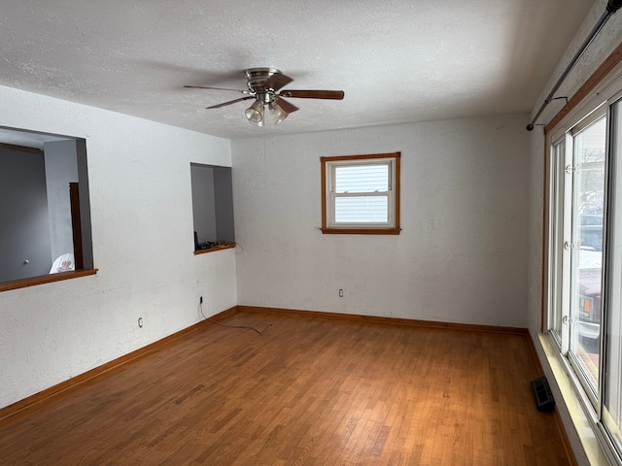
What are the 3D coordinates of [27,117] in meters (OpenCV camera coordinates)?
(-2.16, -0.88, 3.13)

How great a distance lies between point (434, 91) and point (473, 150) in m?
1.41

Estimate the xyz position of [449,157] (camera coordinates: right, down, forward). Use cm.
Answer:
(156, -85, 461)

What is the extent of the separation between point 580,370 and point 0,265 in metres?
6.85

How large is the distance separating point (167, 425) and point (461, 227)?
3.52 meters

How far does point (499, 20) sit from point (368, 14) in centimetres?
67

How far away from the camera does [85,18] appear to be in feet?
6.30

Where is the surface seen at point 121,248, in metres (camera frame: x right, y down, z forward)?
(-1.82, 0.15, 3.95)

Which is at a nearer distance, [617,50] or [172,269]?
[617,50]

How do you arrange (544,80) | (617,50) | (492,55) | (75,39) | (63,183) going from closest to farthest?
1. (617,50)
2. (75,39)
3. (492,55)
4. (544,80)
5. (63,183)

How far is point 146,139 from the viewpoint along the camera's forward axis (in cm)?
423

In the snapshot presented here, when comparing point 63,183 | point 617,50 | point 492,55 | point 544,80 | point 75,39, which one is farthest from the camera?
point 63,183

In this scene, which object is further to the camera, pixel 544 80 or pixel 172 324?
pixel 172 324

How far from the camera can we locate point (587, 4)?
1.87 m

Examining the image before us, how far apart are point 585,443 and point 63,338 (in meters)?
3.67

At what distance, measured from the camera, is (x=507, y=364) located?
3.69 meters

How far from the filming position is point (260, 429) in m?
2.71

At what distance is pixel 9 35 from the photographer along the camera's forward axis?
2068mm

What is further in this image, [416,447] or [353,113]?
[353,113]

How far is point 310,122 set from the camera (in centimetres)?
454

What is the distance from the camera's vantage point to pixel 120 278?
3941mm

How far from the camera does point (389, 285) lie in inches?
197

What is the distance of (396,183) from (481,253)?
1249 mm
